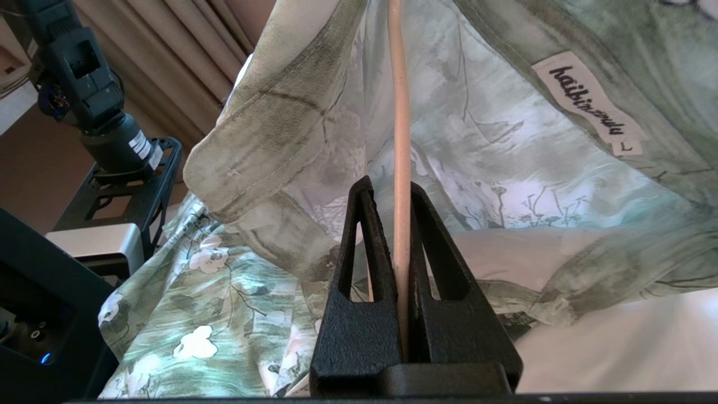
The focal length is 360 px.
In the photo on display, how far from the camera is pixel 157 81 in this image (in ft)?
4.629

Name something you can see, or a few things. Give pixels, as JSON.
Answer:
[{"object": "thin cream hanger", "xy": [400, 141]}]

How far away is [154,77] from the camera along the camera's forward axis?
1.398 metres

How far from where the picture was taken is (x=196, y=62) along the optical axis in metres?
1.323

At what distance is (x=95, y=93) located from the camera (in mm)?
513

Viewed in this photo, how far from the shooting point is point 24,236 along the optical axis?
13.59 inches

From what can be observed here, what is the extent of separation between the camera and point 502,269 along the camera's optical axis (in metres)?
0.252

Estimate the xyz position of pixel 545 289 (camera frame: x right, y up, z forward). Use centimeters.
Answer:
(12.0, -5.5, 23.7)

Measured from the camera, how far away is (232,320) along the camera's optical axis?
343 mm

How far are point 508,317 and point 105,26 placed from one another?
155.0 cm

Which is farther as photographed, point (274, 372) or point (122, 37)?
point (122, 37)

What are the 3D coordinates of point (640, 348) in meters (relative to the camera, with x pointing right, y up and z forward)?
(0.162, -0.084, 0.210)

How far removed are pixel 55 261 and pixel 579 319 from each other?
0.481 m

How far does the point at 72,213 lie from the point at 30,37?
0.800ft

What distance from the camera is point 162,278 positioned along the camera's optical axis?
0.403 metres

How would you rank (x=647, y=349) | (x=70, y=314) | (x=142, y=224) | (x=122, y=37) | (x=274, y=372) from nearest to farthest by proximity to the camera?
1. (x=647, y=349)
2. (x=274, y=372)
3. (x=70, y=314)
4. (x=142, y=224)
5. (x=122, y=37)

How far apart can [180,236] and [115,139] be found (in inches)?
9.51

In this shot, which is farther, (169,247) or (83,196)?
(83,196)
